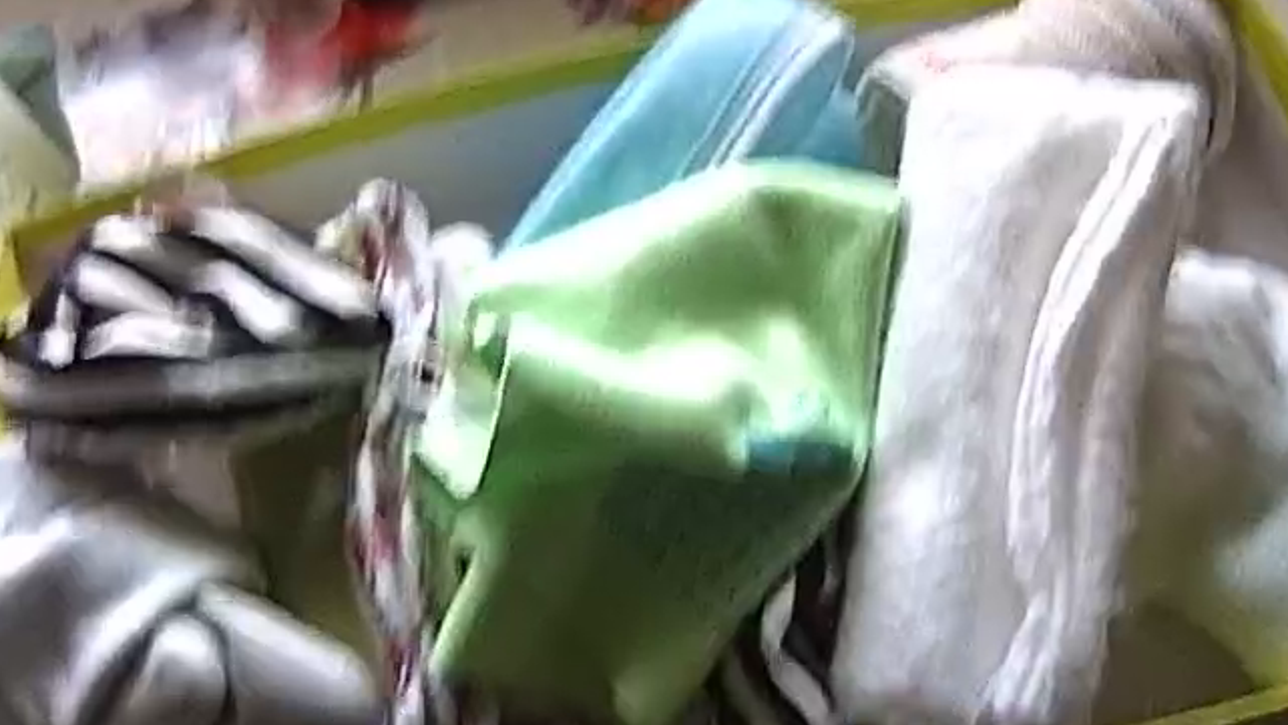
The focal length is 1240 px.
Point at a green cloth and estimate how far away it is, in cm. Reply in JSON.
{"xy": [646, 422], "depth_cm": 16.6}
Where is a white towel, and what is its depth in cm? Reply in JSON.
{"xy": [1047, 187], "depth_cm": 17.3}
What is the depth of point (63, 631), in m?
0.181
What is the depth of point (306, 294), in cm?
19.6
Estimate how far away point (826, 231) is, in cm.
18.7
